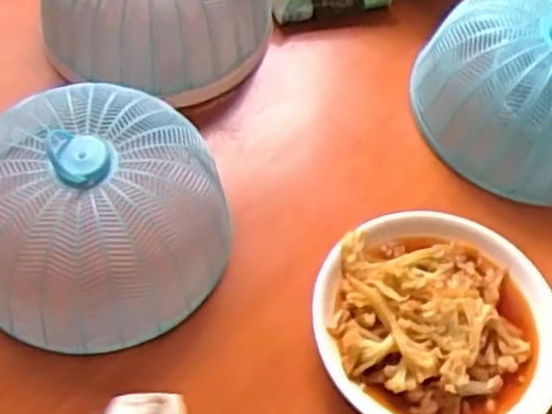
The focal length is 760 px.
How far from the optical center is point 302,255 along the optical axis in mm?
697

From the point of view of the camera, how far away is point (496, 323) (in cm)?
64.0

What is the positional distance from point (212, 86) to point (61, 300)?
28.0 cm

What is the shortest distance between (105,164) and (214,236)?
0.117m

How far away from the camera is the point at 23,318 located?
1.973ft

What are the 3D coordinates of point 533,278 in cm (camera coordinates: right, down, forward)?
(22.1, 6.2, 65.9)

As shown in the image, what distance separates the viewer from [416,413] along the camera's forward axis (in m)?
0.597

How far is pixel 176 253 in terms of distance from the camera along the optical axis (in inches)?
23.45

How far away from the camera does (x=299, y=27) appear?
845 mm

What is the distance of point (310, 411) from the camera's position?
602 mm

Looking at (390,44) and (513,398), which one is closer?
(513,398)

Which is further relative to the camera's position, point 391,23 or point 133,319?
point 391,23

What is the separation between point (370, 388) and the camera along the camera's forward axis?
0.602 meters

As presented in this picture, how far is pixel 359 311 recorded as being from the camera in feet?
2.059

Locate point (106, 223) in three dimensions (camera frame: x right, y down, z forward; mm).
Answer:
(-131, 13, 582)

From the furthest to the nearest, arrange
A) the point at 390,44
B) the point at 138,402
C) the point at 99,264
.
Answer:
the point at 390,44 > the point at 99,264 > the point at 138,402

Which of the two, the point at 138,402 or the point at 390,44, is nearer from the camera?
the point at 138,402

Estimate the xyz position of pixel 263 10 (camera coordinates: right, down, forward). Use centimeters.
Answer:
(-1.3, -19.8, 76.2)

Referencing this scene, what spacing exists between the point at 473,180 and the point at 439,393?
0.247 meters

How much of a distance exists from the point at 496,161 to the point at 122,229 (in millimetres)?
369

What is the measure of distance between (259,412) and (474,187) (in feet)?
1.058

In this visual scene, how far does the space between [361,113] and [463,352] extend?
292mm

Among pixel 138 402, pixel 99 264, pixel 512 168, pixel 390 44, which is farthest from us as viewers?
pixel 390 44
